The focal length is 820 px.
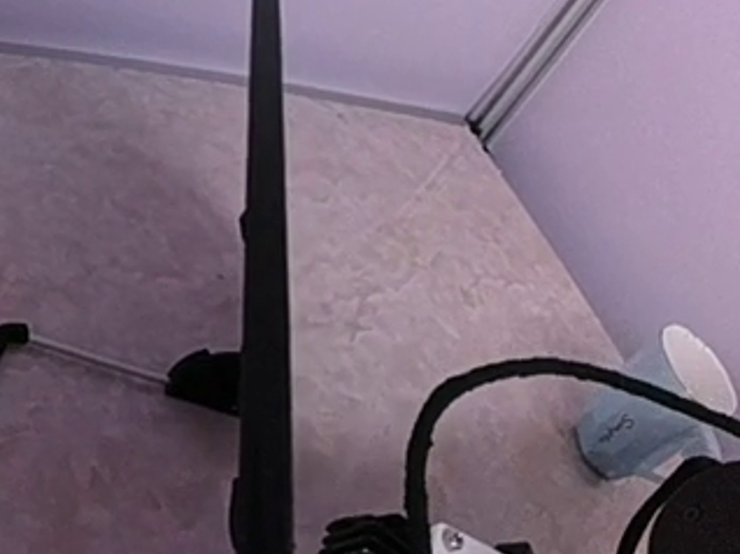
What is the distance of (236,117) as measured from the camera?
66.4cm

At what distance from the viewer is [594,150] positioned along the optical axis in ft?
2.880

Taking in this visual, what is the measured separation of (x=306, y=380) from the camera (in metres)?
0.510

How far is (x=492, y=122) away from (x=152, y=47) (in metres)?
0.440

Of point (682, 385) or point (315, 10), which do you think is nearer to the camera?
point (682, 385)

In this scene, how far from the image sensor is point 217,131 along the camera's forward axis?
0.637 m

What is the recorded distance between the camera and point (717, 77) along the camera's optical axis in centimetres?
76.6

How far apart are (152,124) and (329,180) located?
15.7cm

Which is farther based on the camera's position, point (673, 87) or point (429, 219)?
point (673, 87)

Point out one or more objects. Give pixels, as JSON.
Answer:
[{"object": "pale blue cup", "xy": [655, 410]}, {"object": "whiteboard", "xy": [261, 178]}]

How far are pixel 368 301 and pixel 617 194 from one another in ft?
1.273

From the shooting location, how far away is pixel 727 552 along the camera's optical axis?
20.6 cm

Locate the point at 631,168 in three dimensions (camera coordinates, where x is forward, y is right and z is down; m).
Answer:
(0.843, 0.280, -0.113)

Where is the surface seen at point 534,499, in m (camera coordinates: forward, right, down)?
(0.558, 0.118, 0.154)

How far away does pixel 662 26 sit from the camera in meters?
0.809

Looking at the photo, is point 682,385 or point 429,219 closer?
point 682,385

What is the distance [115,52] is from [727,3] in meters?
0.593

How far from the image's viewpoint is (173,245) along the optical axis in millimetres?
523
